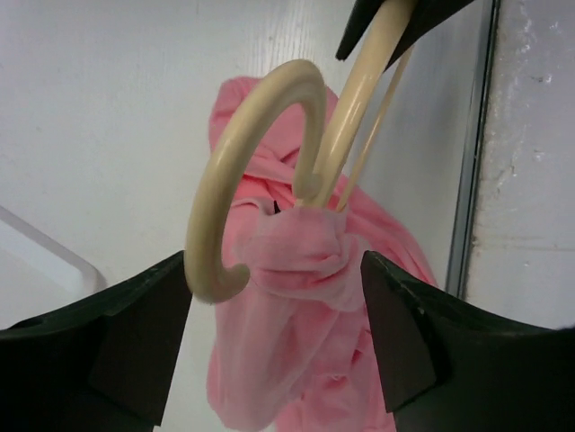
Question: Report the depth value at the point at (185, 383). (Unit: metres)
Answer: Roughly 0.404 m from the viewpoint.

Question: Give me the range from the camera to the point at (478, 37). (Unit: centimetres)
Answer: It's 32.9 cm away.

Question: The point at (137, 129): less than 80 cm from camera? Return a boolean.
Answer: True

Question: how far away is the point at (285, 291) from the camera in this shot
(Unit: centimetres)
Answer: It's 16.0 cm away.

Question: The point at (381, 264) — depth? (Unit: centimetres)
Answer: Approximately 12.4 cm.

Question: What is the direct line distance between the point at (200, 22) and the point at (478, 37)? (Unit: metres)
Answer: They're about 0.268 m apart.

